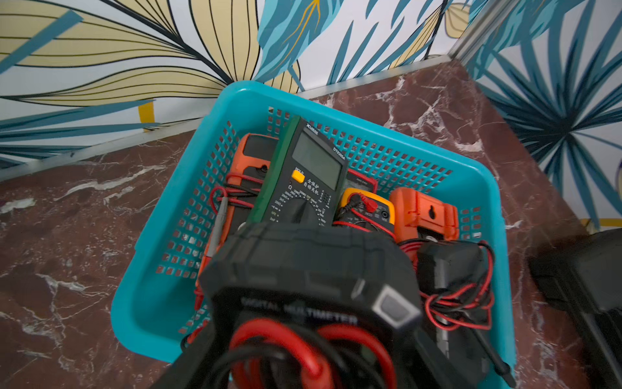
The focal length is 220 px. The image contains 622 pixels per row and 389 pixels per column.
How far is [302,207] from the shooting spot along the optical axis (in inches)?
8.23

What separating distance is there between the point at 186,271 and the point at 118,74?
0.240 meters

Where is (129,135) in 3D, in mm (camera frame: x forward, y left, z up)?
(337, 280, 83)

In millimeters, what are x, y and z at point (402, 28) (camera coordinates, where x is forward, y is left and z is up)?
(411, -174, 292)

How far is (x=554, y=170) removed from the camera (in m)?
0.466

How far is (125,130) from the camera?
329 millimetres

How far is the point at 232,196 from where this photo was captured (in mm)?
231

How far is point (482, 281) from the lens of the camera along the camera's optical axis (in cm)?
19.7

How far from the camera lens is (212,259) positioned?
0.212 feet

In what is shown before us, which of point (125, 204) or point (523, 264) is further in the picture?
point (523, 264)

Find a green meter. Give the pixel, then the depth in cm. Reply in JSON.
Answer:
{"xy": [302, 175], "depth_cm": 21.6}

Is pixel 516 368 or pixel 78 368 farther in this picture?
pixel 516 368

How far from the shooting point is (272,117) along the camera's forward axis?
0.283m

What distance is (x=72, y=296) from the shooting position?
0.821 feet

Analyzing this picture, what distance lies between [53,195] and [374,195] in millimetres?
408

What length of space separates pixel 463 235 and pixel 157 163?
43.1 cm

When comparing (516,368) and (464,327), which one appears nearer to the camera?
(464,327)

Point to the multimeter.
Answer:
(309, 270)

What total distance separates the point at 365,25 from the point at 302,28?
0.121 metres
